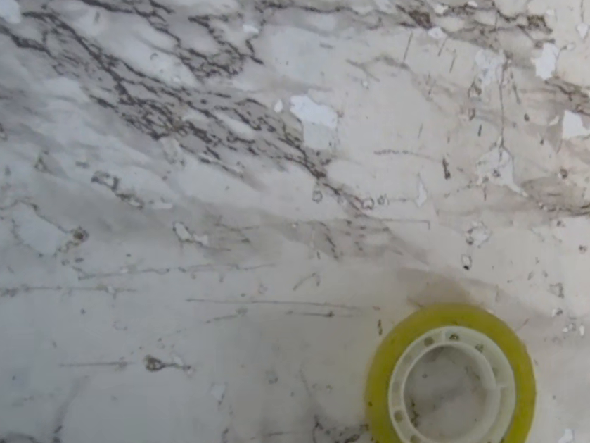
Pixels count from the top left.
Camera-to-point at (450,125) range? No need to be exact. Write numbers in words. Sixteen centimetres.
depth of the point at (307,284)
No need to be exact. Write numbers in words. Fifteen centimetres.
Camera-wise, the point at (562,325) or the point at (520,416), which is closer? The point at (520,416).
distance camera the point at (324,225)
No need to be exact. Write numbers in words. Fifteen centimetres.
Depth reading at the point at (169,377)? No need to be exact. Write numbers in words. Fifteen centimetres.
